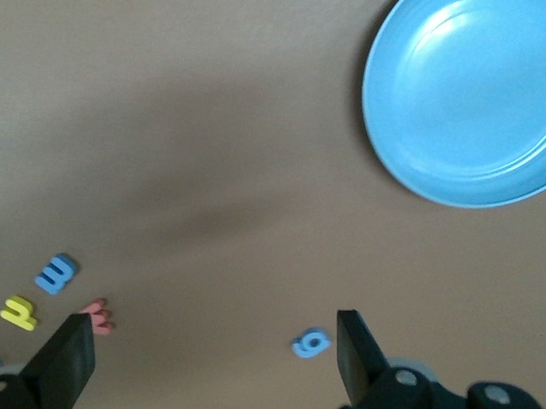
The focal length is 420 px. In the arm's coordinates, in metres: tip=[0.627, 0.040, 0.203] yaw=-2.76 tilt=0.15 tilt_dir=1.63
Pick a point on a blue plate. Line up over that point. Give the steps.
Blue plate: at (474, 67)
Going straight down, the gripper lands at: (239, 174)
Offset right in the picture: about 0.190 m
Offset up in the picture: about 0.089 m
Picture right, in the arm's axes = (cos(yaw), sin(yaw)) = (cos(-2.76), sin(-2.76)) = (-0.928, -0.372)
Picture up, in the arm's axes = (-sin(yaw), cos(yaw)) = (0.372, -0.928)
Move = offset right * picture right + offset up * picture up = 0.190 * (-0.928, -0.372) + 0.089 * (0.372, -0.928) = (-0.143, -0.153) m
Goal = tip + move = (0.627, 0.040) + (-0.143, -0.153) = (0.484, -0.113) m
Length of the move = sqrt((-0.143)^2 + (-0.153)^2) = 0.209 m
Lined up before moving (within 0.02 m)? 0.209 >= 0.02, so no
